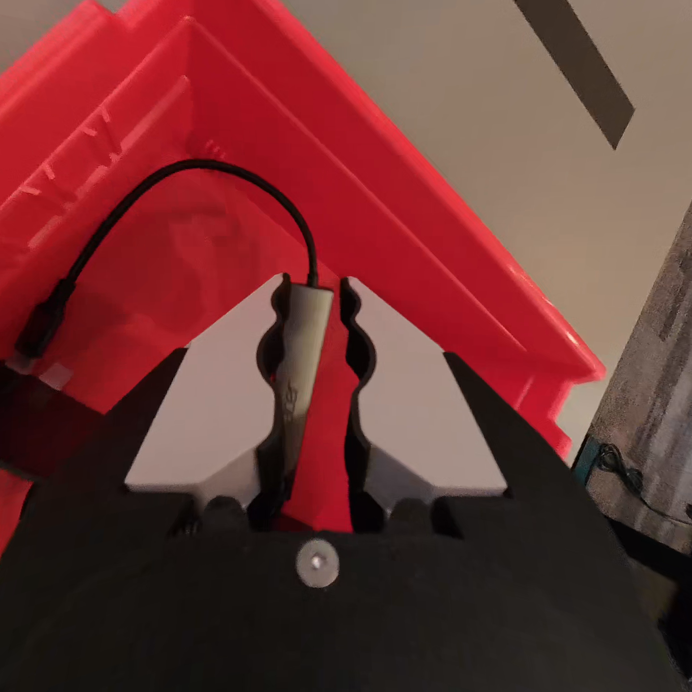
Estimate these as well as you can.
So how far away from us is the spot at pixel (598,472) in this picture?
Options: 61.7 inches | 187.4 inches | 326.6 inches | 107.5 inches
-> 61.7 inches
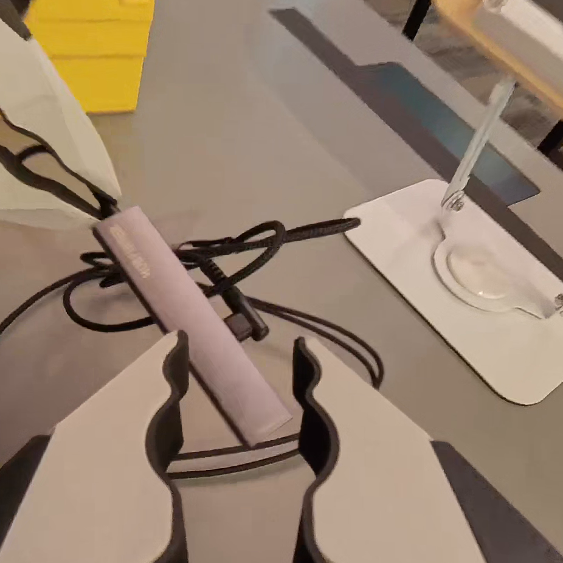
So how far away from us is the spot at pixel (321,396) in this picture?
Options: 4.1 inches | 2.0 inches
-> 4.1 inches
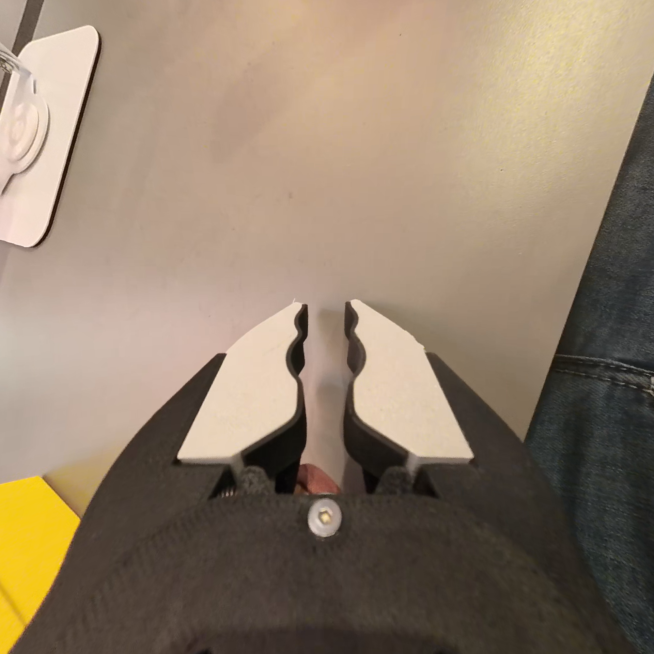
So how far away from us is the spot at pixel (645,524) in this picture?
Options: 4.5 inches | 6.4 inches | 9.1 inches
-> 4.5 inches
